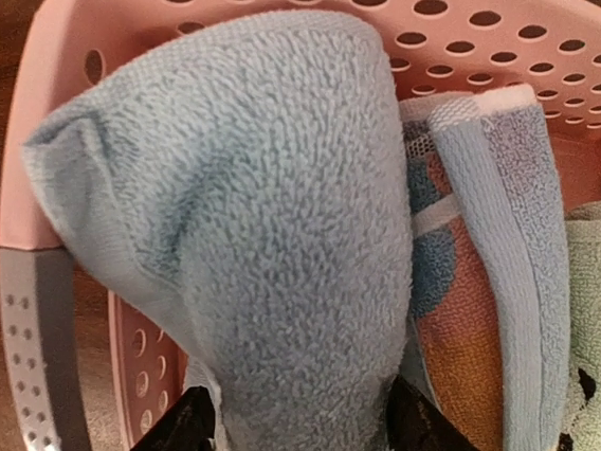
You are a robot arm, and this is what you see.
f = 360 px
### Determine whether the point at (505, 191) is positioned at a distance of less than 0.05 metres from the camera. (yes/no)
No.

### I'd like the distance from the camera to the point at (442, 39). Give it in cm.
In this image, the depth of the point at (442, 39) is roughly 8.0 centimetres.

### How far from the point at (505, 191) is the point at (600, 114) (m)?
The 3D distance between the point at (600, 114) and the point at (505, 191) comes to 0.088 metres.

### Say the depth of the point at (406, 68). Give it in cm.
The point at (406, 68) lies at roughly 9.6 centimetres from the camera.

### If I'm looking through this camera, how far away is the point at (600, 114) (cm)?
Looking through the camera, the point at (600, 114) is about 10.7 centimetres away.

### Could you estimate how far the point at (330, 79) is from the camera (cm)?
The camera sees the point at (330, 79) at a depth of 6.3 centimetres.

